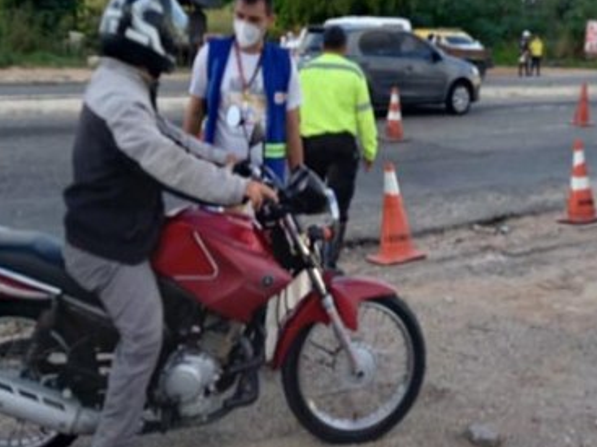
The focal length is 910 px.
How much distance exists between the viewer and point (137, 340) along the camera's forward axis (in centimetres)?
342

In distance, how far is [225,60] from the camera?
15.1 feet

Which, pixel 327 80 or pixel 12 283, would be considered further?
pixel 327 80

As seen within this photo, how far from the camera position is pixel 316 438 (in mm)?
4048

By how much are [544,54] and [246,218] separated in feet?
166

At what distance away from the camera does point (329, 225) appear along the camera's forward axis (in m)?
4.02

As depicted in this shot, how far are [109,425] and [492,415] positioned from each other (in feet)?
5.98

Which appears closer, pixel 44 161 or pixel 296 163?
pixel 296 163

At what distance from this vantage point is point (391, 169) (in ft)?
23.5

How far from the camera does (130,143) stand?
3.19m

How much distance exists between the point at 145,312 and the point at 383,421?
1272 mm

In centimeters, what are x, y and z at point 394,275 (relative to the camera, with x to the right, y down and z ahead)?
(71, 39, 672)

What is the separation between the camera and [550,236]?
8057 millimetres

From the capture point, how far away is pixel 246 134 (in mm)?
4591

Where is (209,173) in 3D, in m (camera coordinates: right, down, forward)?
(-0.32, -0.18, 3.29)

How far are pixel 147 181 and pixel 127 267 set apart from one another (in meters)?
0.33

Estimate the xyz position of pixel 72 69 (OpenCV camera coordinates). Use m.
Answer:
(-7.45, -5.11, 30.14)

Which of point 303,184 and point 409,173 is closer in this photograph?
point 303,184

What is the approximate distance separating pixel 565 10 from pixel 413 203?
48.6 meters

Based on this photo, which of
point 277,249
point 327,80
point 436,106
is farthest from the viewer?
point 436,106

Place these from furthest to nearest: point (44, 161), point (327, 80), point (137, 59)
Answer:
point (44, 161), point (327, 80), point (137, 59)

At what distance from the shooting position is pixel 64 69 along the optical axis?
2995 cm

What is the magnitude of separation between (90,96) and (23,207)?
5798 millimetres
